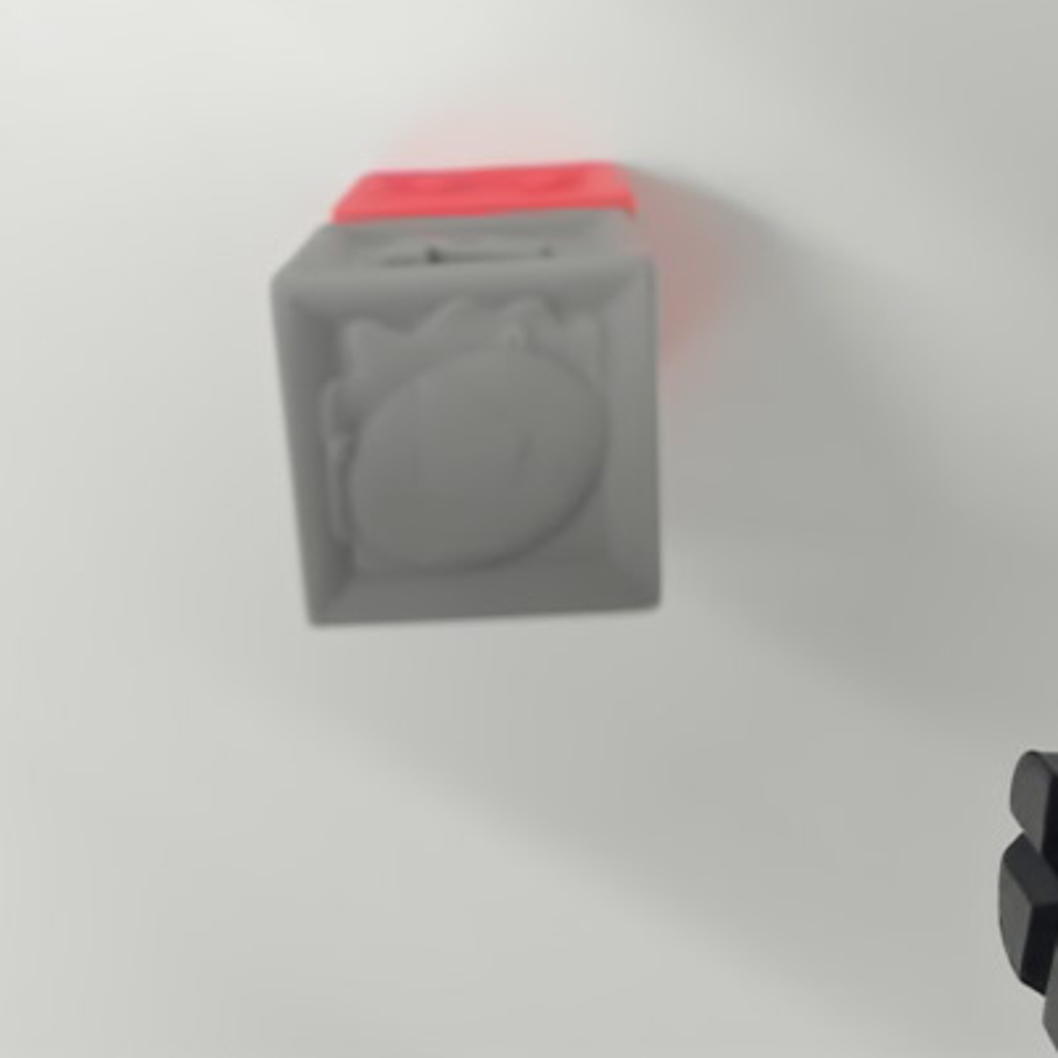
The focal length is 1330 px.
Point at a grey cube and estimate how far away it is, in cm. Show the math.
Location: (465, 357)
Opposite edges: (288, 427), (655, 405)
Size in pixels = sqrt((655 - 288)^2 + (427 - 405)^2) = 368 px
Real size: about 5.4 cm
Distance = focal length * real size / size in pixels = 1330 * 5.4 / 368 = 19.5 cm
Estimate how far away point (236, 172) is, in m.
0.289
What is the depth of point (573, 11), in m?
0.280
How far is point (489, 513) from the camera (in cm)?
19.9
